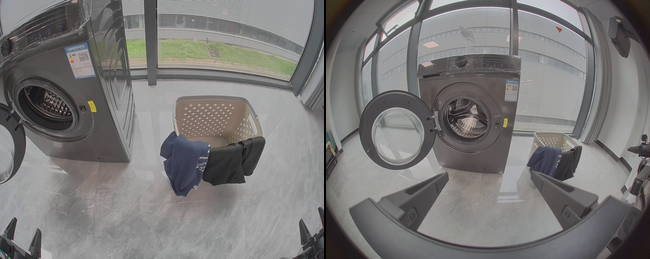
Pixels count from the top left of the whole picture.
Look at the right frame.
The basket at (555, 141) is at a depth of 73cm.
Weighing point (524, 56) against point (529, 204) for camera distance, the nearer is point (529, 204).
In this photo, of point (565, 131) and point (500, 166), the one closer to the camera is point (500, 166).
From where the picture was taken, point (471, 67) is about 36cm away.
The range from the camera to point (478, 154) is 61cm.
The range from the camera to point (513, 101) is 44cm.
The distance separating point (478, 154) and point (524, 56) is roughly 132cm.
